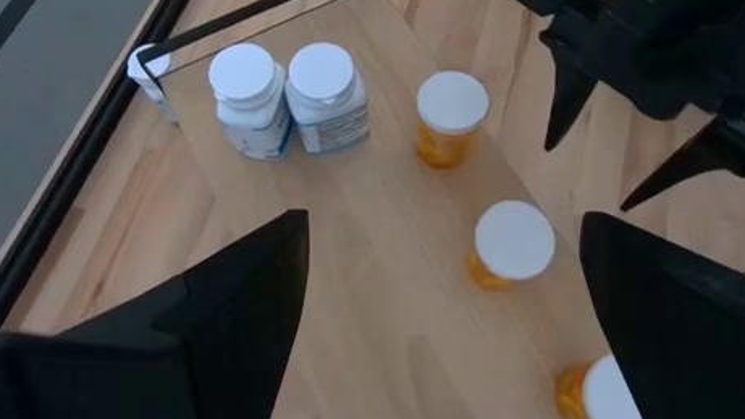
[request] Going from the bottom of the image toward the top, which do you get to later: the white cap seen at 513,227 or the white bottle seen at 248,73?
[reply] the white bottle
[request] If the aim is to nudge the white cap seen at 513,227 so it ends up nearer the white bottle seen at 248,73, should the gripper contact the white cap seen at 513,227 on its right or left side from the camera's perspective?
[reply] right
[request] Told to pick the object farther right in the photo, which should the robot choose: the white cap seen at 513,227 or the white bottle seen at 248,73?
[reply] the white cap
